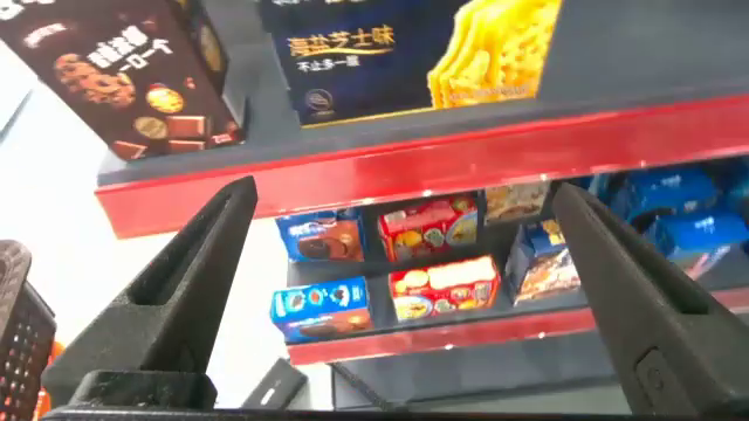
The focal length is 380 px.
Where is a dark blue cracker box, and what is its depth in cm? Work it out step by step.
Position in the image: (318, 311)
Edge pixels: (271, 320), (368, 303)
Apparent size = √((368 - 271)² + (320 - 303)²) = 98 px
Real size ≈ 13.6 cm
Depth = focal length × real size / apparent size = 380 × 13.6 / 98 = 52.7 cm
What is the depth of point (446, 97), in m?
0.245
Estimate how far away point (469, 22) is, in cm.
20.6
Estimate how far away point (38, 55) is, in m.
0.194
